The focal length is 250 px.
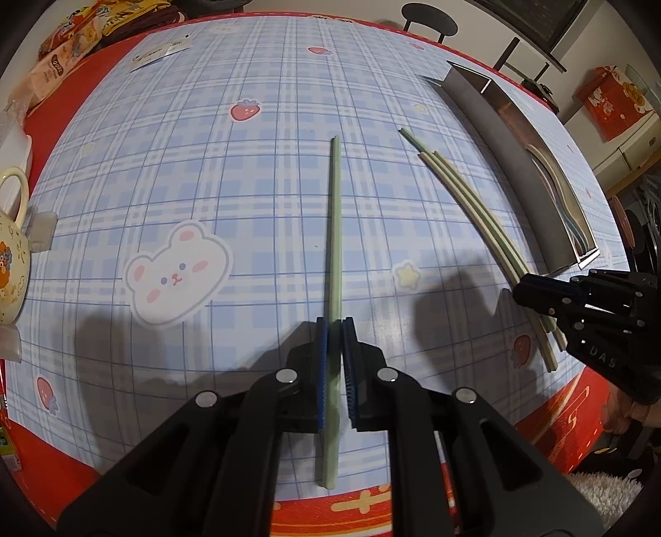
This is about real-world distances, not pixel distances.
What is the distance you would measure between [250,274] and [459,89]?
0.31 m

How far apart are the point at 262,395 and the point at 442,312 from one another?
11.8cm

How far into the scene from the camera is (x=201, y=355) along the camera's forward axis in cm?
11.2

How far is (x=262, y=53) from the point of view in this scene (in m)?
0.21

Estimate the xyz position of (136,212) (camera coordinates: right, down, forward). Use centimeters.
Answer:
(-12.5, -3.4, 12.7)

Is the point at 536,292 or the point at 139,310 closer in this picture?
the point at 139,310

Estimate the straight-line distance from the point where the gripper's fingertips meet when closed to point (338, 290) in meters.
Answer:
0.02

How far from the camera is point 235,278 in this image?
128mm

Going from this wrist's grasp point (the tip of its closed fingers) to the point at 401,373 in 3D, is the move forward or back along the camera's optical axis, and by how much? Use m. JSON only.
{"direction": "back", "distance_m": 0.053}

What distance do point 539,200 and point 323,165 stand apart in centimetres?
20.4

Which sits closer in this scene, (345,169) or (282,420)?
(282,420)

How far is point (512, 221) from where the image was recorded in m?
0.19

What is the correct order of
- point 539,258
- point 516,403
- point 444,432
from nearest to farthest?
point 444,432 → point 516,403 → point 539,258

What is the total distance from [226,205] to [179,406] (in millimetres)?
117

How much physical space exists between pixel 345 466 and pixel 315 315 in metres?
0.09

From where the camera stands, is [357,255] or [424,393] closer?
[424,393]

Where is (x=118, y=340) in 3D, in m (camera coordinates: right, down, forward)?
(-0.119, 0.042, 0.102)

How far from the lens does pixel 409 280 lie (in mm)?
147

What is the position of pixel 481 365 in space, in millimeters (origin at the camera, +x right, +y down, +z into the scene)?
(100, 66, 138)

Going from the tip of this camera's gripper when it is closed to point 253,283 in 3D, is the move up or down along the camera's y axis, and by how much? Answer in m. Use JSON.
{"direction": "up", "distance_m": 0.025}

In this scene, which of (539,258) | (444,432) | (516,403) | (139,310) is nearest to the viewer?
(444,432)

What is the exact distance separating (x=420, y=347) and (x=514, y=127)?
1.057 feet

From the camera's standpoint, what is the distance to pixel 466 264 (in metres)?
0.16

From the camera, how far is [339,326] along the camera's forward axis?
126mm

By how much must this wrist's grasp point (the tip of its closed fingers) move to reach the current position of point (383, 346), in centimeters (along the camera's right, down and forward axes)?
(2.9, 0.9, 0.1)

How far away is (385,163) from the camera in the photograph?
0.18 meters

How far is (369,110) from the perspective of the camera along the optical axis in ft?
0.65
